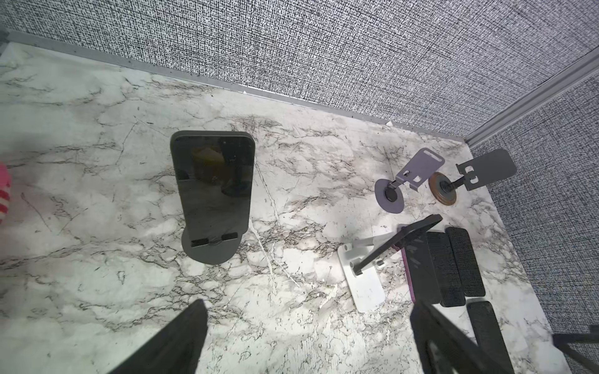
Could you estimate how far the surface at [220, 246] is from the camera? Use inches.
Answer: Roughly 12.6 inches
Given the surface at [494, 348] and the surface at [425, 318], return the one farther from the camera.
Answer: The surface at [494, 348]
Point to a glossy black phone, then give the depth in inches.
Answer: [212, 184], 8.5 inches
